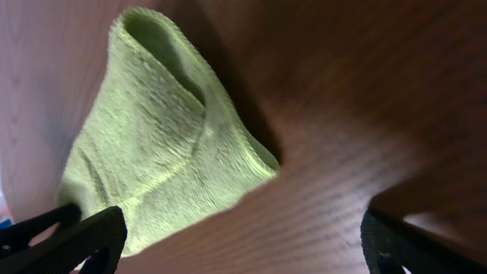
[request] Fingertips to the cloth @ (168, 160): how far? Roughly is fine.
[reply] Something like 6 cm.
